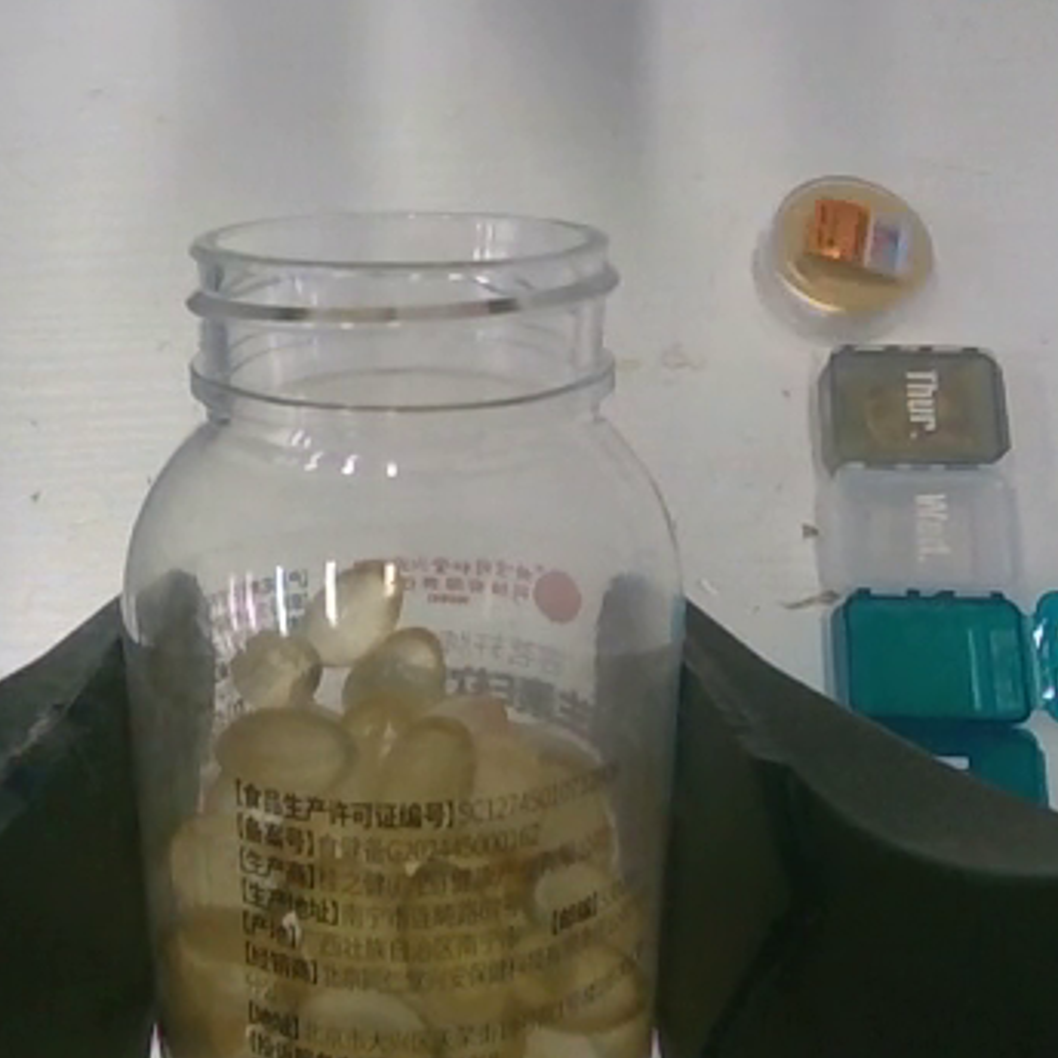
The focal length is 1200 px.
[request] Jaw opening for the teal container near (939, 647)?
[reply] The width of the teal container near (939, 647) is 2.7 centimeters.
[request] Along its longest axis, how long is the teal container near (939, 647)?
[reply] In real life, the teal container near (939, 647) is about 4.1 centimeters long.
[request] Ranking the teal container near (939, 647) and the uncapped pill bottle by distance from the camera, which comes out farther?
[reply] Ranking the teal container near (939, 647) and the uncapped pill bottle by depth, the farther comes out as the teal container.
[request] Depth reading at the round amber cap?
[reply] The depth of the round amber cap is 30.3 centimeters.
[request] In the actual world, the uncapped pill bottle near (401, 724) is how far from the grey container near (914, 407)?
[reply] A straight line from the uncapped pill bottle to the grey container near (914, 407) would be 21.9 centimeters long.
